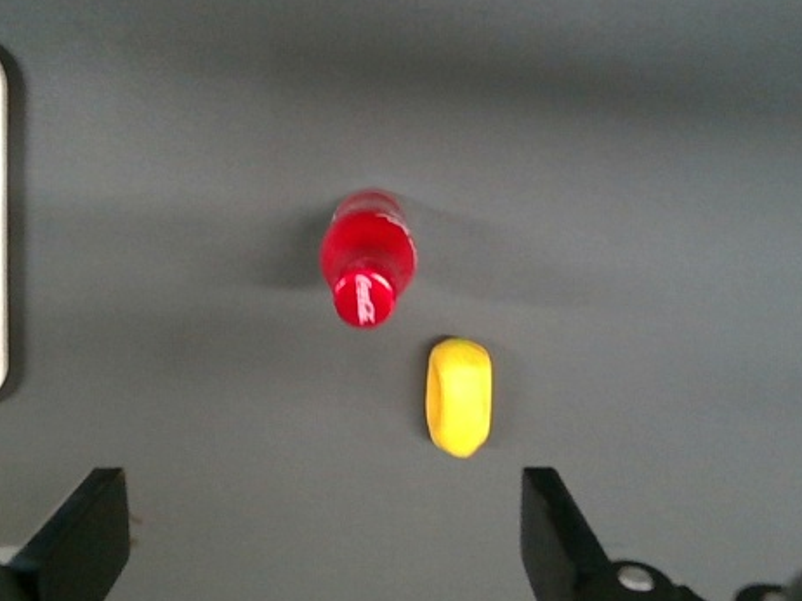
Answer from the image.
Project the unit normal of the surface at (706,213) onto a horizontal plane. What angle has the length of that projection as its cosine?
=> 90°
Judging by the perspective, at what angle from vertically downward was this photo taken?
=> 15°
